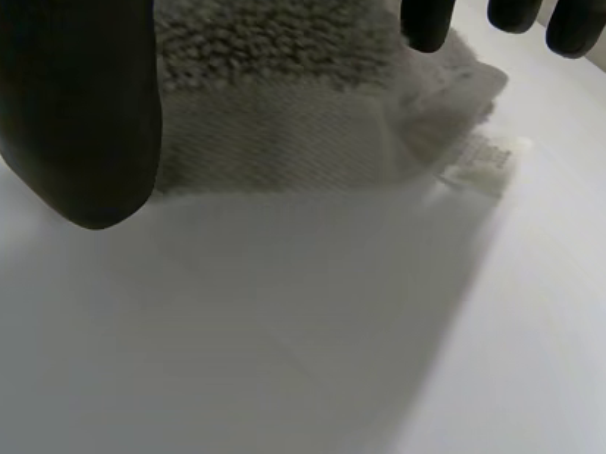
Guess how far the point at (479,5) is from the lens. Approximately 508 mm.
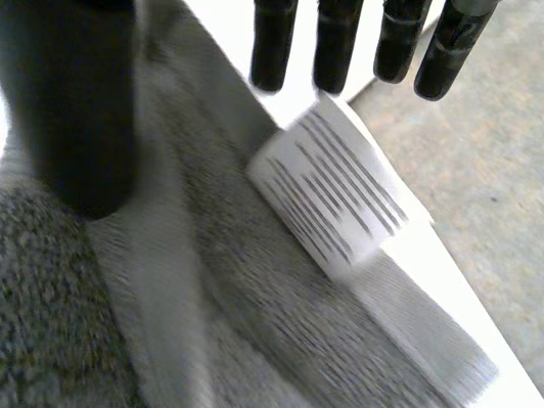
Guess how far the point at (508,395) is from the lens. Approximately 438 mm.
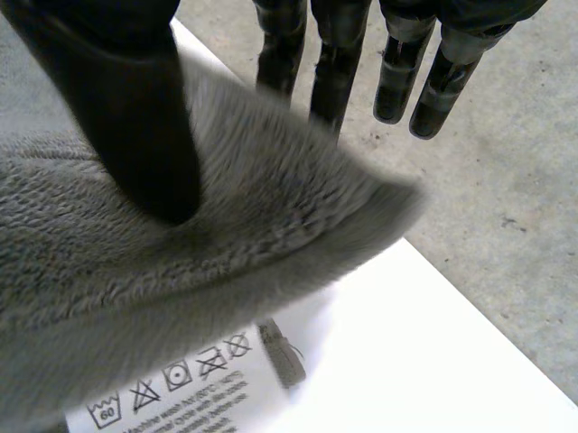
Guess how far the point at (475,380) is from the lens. Approximately 359 mm.
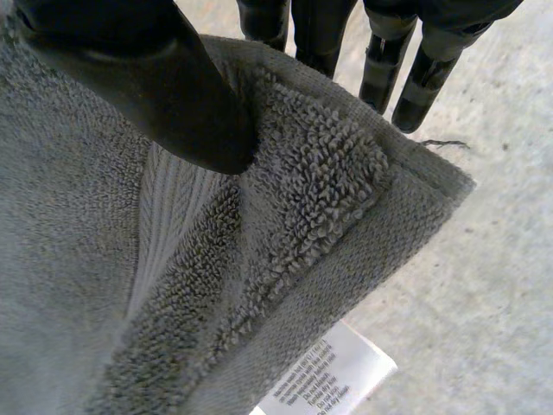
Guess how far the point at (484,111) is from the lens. Approximately 583 mm.
